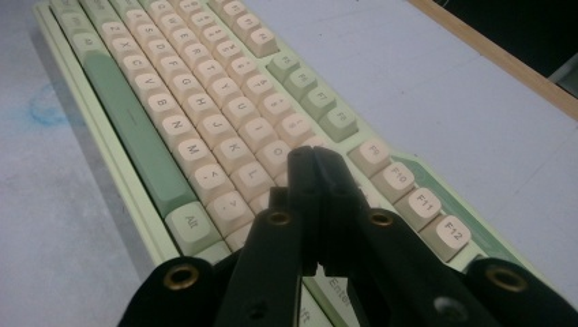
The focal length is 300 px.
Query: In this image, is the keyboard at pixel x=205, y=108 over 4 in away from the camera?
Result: yes
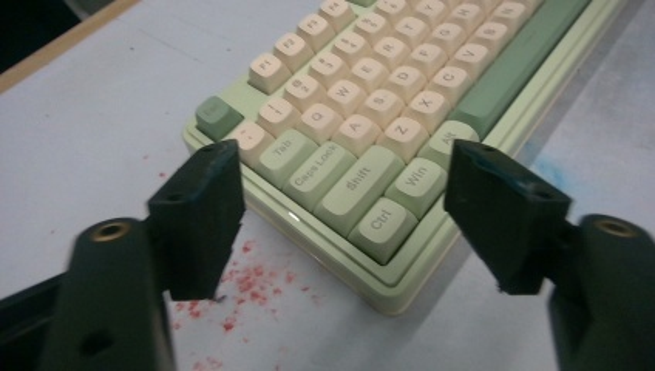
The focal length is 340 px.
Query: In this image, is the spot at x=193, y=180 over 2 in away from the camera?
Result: yes
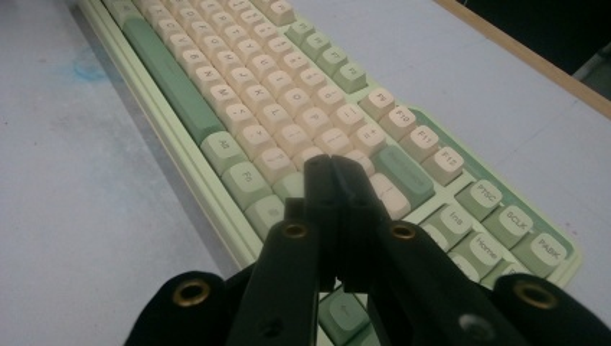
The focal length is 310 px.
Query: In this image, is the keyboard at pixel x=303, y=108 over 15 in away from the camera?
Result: no
